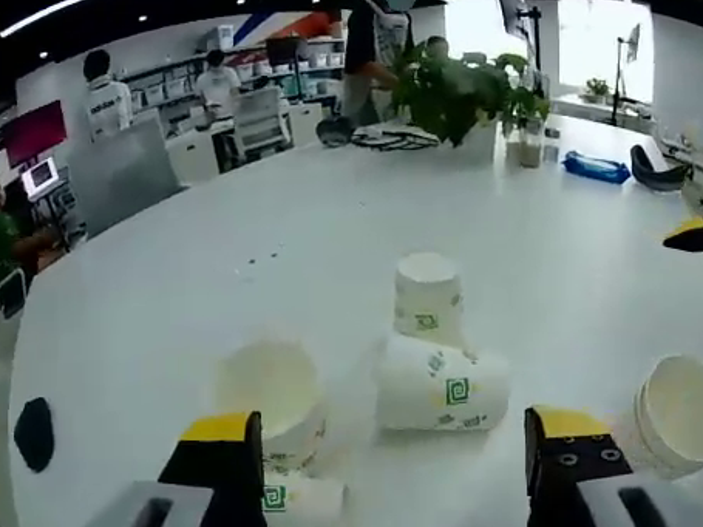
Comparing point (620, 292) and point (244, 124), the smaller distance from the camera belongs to point (620, 292).
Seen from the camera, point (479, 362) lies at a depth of 0.20 m.
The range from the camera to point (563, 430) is 0.08 m.
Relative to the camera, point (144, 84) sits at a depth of 3.54 m.
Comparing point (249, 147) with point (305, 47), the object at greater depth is point (305, 47).
